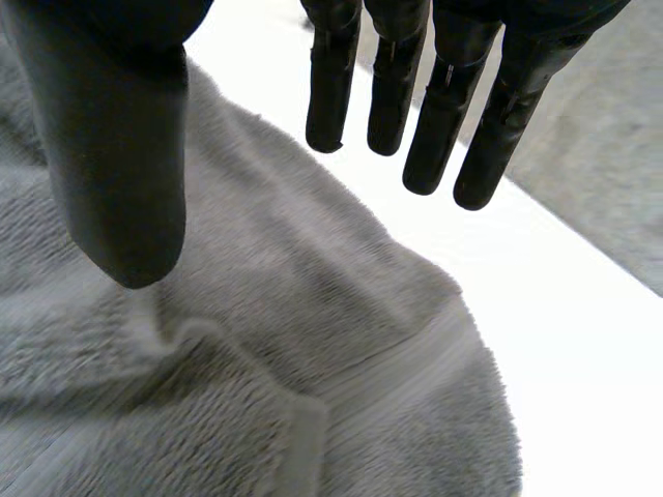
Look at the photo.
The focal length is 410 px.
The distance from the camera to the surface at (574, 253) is 0.539 m.
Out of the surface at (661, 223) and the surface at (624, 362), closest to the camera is the surface at (624, 362).
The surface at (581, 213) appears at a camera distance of 0.601 m.
